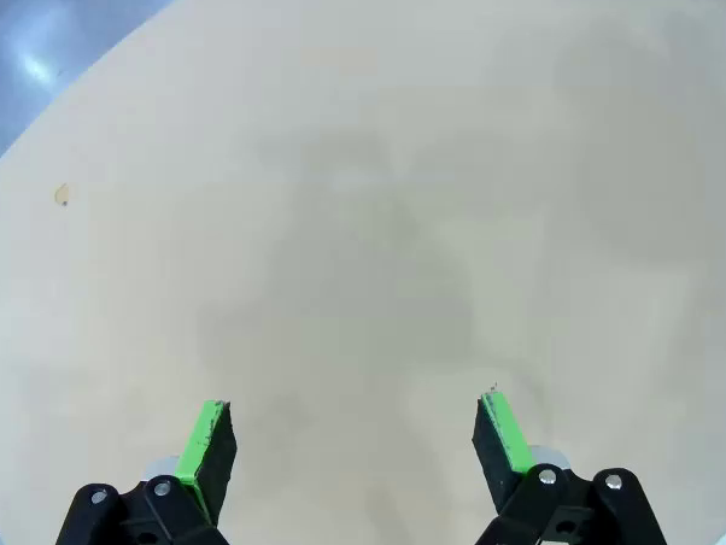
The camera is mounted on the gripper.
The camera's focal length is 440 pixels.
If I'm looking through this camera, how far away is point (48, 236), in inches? Depth: 10.7 in.
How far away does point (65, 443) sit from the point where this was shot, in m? Depth: 0.247 m.
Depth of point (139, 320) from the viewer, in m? 0.255 m.
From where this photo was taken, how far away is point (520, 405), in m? I'd estimate 0.228 m.
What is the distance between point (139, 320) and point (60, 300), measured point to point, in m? About 0.075 m, straight-line.
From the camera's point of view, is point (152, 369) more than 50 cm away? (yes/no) no
